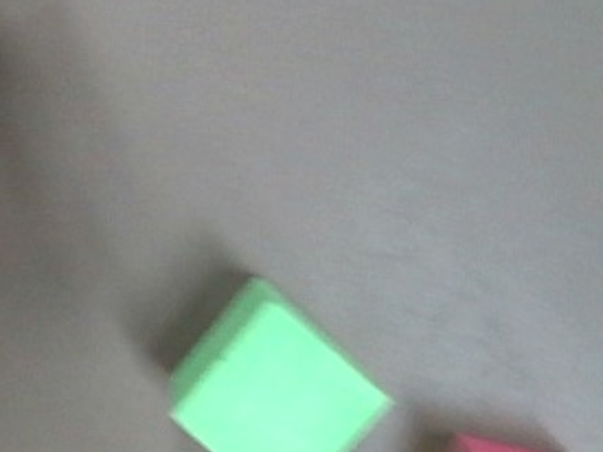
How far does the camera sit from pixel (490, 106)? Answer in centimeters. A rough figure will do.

38

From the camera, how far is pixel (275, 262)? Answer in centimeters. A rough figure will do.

37

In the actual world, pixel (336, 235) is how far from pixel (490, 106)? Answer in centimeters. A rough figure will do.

8

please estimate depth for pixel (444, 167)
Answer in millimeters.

378

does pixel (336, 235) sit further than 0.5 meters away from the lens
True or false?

False

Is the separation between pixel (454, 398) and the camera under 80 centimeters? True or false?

True

